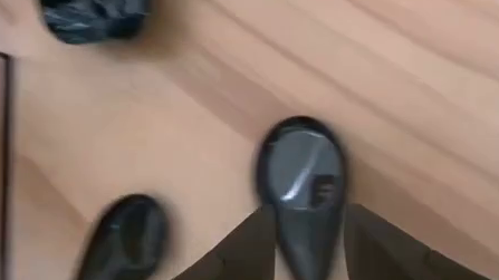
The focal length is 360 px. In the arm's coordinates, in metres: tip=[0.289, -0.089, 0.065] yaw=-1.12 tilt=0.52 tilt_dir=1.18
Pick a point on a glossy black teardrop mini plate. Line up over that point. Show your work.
Glossy black teardrop mini plate: at (300, 166)
Spot straight below the gripper: (354, 197)
Error right in the picture: about -0.023 m
Error up in the picture: about 0.016 m
Picture right, in the arm's axes = (cos(yaw), sin(yaw)) = (cos(-1.12), sin(-1.12)) = (0.436, -0.900)
Picture up, in the arm's axes = (-sin(yaw), cos(yaw)) = (0.900, 0.436)
Move = error right * picture right + error up * picture up = -0.023 * (0.436, -0.900) + 0.016 * (0.900, 0.436) = (0.004, 0.028) m
New position = tip + move = (0.289, -0.089) + (0.004, 0.028) = (0.293, -0.061) m
Length of the move = sqrt(0.004^2 + 0.028^2) = 0.028 m
Lined up already (within 0.02 m)? 0.028 >= 0.02, so no
